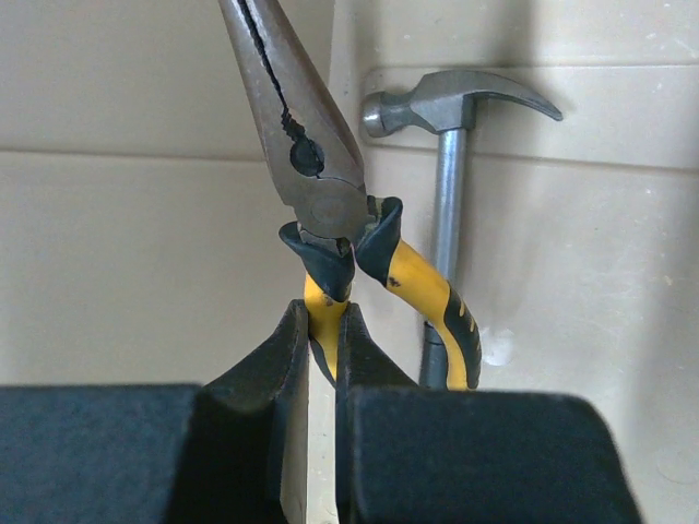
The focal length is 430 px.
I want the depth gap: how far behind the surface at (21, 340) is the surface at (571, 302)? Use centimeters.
6.9
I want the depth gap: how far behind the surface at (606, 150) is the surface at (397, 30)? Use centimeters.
2.9
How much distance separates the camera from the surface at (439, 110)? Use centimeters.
17.7
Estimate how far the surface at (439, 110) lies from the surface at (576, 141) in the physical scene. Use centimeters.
5.5
